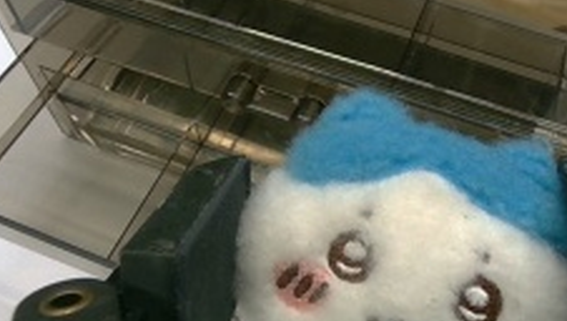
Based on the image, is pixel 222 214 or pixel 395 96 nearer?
pixel 222 214

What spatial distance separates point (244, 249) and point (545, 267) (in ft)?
0.141

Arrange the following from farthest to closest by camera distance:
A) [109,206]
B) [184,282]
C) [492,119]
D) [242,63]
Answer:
[109,206] → [242,63] → [492,119] → [184,282]

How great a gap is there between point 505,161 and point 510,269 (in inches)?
0.65

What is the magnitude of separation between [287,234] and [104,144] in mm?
218

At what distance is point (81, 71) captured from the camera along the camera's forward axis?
0.235 m

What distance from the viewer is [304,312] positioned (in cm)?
7.4

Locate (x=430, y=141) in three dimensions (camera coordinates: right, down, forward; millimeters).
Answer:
(22, -3, 78)

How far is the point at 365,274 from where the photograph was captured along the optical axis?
71 millimetres

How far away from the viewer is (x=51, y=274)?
9.69 inches

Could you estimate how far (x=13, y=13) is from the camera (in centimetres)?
21.6

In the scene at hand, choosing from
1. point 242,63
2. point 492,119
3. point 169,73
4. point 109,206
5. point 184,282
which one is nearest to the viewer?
point 184,282

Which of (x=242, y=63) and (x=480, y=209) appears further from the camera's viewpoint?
(x=242, y=63)

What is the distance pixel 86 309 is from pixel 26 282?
20.3cm

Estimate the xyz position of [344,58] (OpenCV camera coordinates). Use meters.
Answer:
(0.020, -0.033, 0.175)

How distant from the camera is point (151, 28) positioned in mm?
188

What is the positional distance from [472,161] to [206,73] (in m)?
0.136

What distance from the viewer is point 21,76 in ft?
0.765

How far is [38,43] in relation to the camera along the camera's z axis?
22.7 cm

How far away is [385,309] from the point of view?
69 millimetres

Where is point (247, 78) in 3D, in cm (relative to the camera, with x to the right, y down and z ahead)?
(-1.2, -2.8, 18.8)

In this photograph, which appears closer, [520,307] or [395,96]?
[520,307]

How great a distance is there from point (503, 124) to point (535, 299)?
10.0 centimetres
